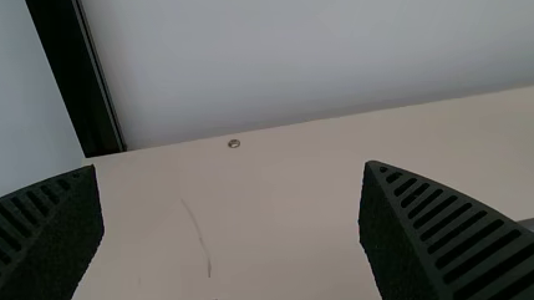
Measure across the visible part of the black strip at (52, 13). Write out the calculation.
Actual size ≈ 4.6 cm
Edge pixels: (34, 21), (81, 3)
Size in the image = √((81 − 34)² + (21 − 3)²) = 50 px
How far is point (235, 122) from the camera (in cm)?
59.6
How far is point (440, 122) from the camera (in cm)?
54.4
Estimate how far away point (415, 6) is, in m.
0.545
